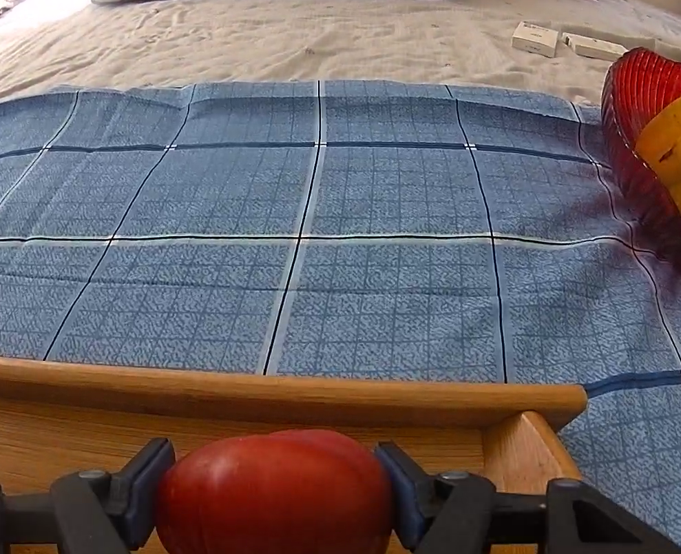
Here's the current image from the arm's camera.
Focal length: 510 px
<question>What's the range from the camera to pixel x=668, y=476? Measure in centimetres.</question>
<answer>~18 centimetres.</answer>
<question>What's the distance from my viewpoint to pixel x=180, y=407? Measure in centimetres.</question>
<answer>~18 centimetres.</answer>
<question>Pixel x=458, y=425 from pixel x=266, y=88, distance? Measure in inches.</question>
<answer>~13 inches.</answer>
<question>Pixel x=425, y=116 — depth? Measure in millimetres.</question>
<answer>~383 millimetres.</answer>
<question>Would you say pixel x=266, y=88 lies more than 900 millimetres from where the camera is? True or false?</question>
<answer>False.</answer>
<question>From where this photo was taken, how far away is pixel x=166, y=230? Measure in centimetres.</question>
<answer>~28 centimetres.</answer>
